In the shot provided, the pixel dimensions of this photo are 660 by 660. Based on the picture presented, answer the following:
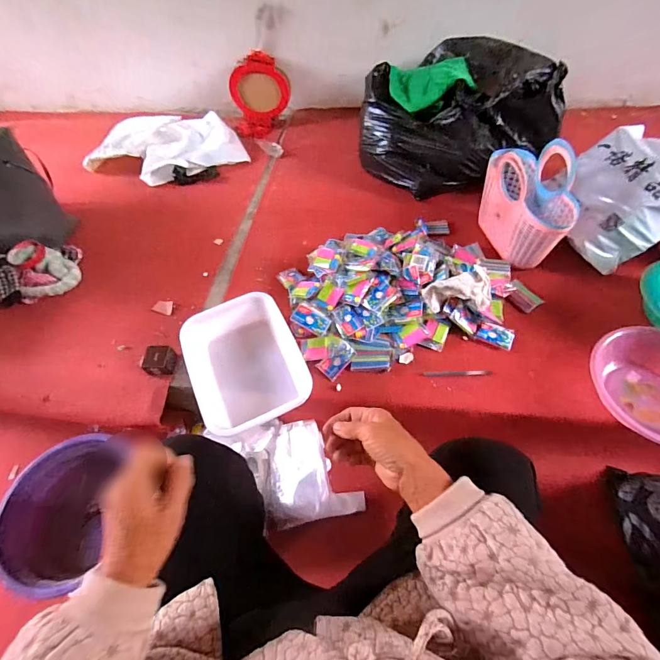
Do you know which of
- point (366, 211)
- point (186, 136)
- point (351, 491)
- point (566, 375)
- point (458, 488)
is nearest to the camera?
point (458, 488)

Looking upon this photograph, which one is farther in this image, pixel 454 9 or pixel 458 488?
pixel 454 9

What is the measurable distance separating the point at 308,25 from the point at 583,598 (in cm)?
161.2

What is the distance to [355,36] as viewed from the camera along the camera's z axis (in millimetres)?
1281

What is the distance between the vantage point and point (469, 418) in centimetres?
71.9

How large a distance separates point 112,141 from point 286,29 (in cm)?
70.8

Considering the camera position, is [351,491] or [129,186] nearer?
[351,491]

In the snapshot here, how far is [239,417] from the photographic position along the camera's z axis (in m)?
0.742

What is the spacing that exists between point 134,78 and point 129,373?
1.233m

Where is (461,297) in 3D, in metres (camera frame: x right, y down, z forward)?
(0.280, -0.071, 0.776)

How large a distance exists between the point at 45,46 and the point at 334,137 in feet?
3.748

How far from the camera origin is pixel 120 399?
81.1 centimetres

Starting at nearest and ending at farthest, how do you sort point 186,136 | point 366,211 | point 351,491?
point 351,491 → point 366,211 → point 186,136

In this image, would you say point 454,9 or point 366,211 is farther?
point 454,9

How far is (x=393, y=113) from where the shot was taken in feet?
3.305

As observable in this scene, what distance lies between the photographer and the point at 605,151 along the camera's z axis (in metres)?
0.845

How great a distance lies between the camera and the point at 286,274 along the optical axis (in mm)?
916

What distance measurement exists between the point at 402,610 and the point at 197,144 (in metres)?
1.408

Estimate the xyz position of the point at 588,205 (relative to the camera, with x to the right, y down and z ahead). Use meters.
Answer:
(0.602, -0.290, 0.844)

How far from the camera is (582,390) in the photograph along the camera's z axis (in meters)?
0.683

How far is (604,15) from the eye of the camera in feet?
4.223

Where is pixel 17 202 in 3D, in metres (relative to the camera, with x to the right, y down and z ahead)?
(-0.838, -0.343, 0.972)

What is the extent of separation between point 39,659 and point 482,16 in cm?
204.8
